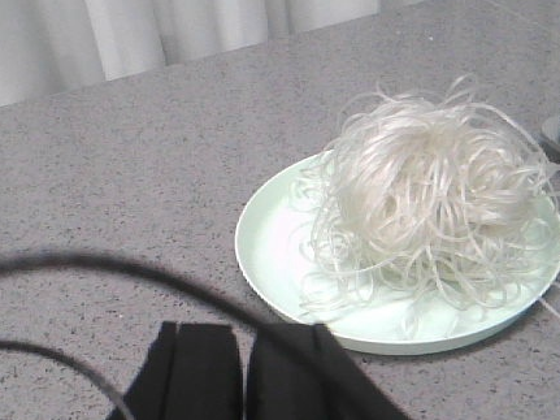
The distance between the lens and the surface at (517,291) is 0.340 m.
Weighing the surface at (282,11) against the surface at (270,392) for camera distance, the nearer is the surface at (270,392).
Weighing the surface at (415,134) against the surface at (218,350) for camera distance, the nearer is the surface at (218,350).
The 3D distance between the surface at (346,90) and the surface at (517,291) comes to 0.275 m.
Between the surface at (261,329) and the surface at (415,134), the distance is 0.252 m.
